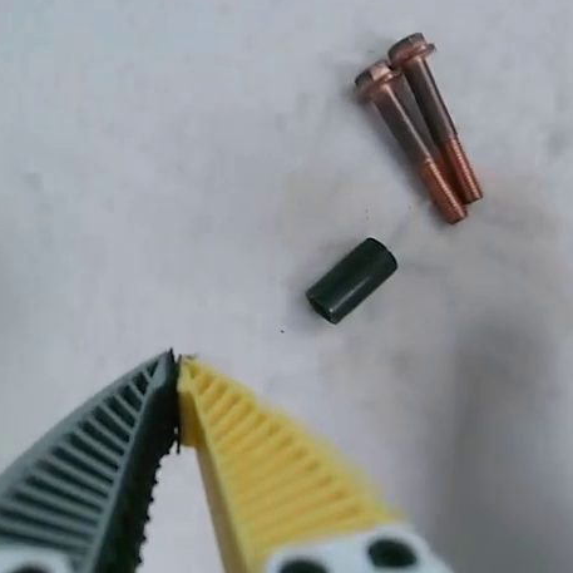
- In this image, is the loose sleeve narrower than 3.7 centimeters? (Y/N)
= Y
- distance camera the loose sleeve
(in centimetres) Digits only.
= 22.2
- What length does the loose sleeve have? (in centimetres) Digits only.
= 3.7
